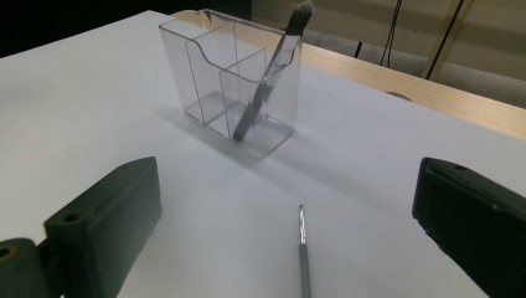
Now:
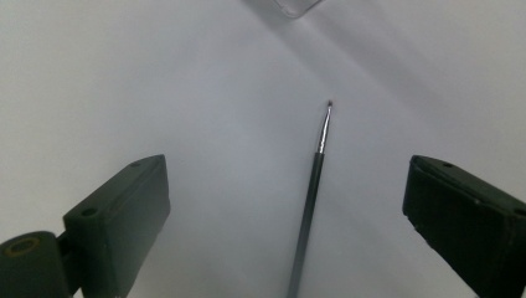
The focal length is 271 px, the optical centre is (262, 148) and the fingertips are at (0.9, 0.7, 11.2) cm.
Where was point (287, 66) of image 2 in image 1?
[262, 188]
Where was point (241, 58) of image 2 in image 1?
[225, 188]
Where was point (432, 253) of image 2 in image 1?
out of view
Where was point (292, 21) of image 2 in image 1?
[260, 161]
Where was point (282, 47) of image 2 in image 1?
[256, 177]
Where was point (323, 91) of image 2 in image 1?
[293, 199]
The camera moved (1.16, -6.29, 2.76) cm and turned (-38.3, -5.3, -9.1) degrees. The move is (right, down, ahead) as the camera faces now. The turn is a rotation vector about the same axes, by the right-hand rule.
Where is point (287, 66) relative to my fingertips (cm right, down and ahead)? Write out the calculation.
In image 1: (262, 188)
Lens distortion: small
With the camera's turn undone = (262, 188) rotated by (38.3, 5.3, 9.1) degrees = (299, -6)
Shift in y = -6 − 66 = -72 px
Pixels from centre = -6 − 148 = -154 px
Depth = (focal length × move down − pixels from centre × move ahead) ÷ shift = (271 × (-6.29) − (-154) × 2.76) ÷ (-72) = (-1704.59 − (-425.04)) ÷ (-72) = -1279.55 ÷ (-72) = 17.8 cm
Right of the camera = (x − centre x) × depth ÷ focal length = (287 − 262) × 17.8 ÷ 271 = 1.6 cm
Down from the camera = (y − centre y) × depth ÷ focal length = (66 − 148) × 17.8 ÷ 271 = -5.4 cm
From the fingertips = (right, down, depth) − fingertips = (1.6, -5.4, 17.8) − (0.9, 0.7, 11.2) = (0.7, -6.1, 6.6) cm
Between the fingers? no
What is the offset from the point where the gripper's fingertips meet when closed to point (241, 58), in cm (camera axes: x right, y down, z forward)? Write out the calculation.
In image 1: (225, 188)
Lens distortion: small
With the camera's turn undone = (225, 188) rotated by (38.3, 5.3, 9.1) degrees = (257, -12)
Shift in y = -12 − 58 = -70 px
Pixels from centre = -12 − 148 = -160 px
Depth = (focal length × move down − pixels from centre × move ahead) ÷ shift = (271 × (-6.29) − (-160) × 2.76) ÷ (-70) = (-1704.59 − (-441.6)) ÷ (-70) = -1262.99 ÷ (-70) = 18.0 cm
Right of the camera = (x − centre x) × depth ÷ focal length = (241 − 262) × 18.0 ÷ 271 = -1.4 cm
Down from the camera = (y − centre y) × depth ÷ focal length = (58 − 148) × 18.0 ÷ 271 = -6.0 cm
From the fingertips = (right, down, depth) − fingertips = (-1.4, -6.0, 18.0) − (0.9, 0.7, 11.2) = (-2.3, -6.7, 6.8) cm
Between the fingers? no
